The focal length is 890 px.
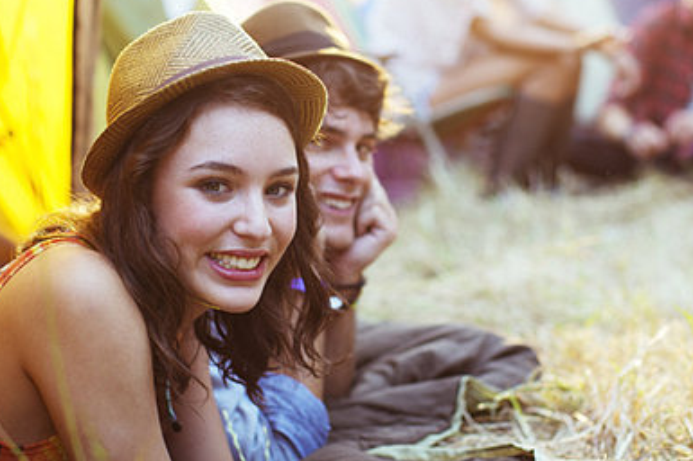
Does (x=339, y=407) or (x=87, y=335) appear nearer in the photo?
(x=87, y=335)

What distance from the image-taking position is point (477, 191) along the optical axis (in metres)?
4.49

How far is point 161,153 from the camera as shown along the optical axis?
4.36 ft

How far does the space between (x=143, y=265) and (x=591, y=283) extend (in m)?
1.98

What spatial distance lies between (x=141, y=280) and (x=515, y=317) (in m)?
1.68

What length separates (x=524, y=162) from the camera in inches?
179

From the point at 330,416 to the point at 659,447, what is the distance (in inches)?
29.8

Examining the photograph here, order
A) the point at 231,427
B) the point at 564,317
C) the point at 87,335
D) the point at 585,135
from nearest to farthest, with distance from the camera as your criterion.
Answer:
the point at 87,335, the point at 231,427, the point at 564,317, the point at 585,135

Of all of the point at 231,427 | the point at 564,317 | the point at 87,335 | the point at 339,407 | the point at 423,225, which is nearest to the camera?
the point at 87,335

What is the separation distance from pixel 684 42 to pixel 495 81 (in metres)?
1.05

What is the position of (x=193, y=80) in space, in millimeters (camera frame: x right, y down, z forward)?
(-222, -219, 1305)

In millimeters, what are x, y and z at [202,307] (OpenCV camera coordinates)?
(-230, 122, 1446)

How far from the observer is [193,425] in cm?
156

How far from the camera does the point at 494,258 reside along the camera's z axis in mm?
3424

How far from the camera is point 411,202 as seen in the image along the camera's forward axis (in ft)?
14.6

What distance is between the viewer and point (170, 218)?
4.38ft

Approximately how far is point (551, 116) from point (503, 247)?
48.9 inches

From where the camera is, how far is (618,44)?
174 inches

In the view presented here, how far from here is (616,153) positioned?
15.7 feet

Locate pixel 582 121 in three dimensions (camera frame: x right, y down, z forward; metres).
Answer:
(1.39, -0.64, 5.16)

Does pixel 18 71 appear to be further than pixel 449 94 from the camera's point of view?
No

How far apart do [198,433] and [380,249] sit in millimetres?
668

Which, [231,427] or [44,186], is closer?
[231,427]
